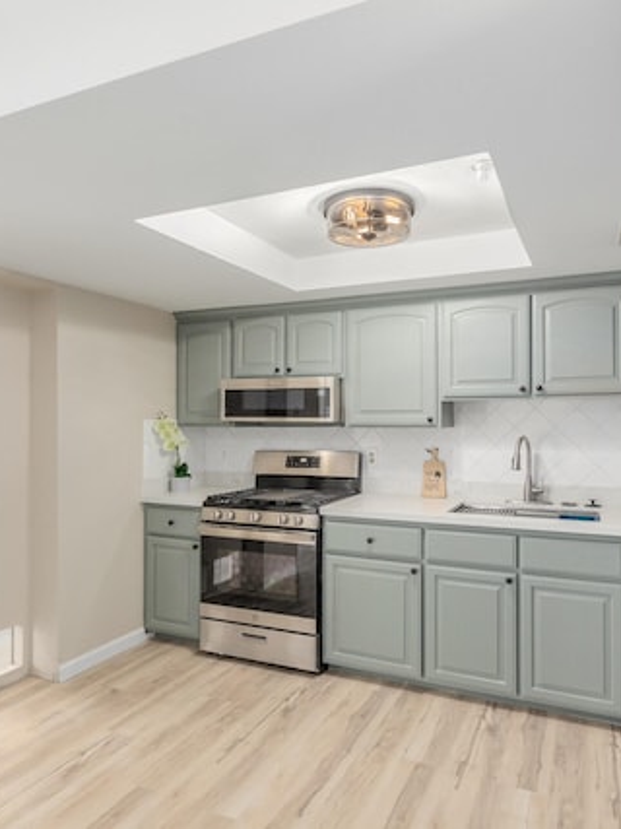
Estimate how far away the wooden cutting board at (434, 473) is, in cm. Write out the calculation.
Edge pixels: (434, 447), (434, 499)
True span: about 30.7 cm
Span in pixels = 499 - 447 = 52 px
Focal length: about 600 px
Distance = focal length * true span / span in pixels = 600 * 30.7 / 52 = 354.2 cm
